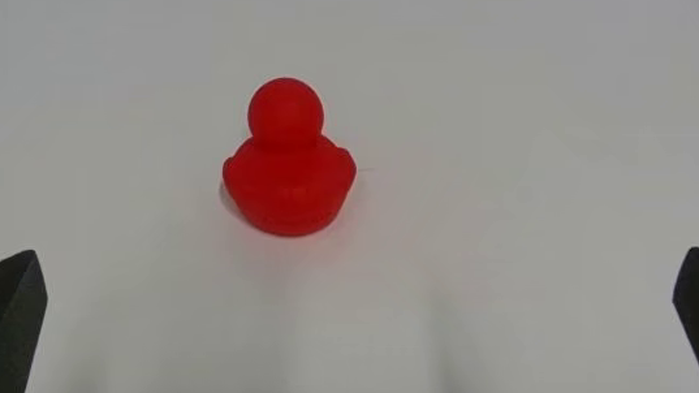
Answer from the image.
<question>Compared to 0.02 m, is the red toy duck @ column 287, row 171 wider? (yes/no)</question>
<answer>yes</answer>
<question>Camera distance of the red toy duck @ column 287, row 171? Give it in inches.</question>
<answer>around 11 in</answer>
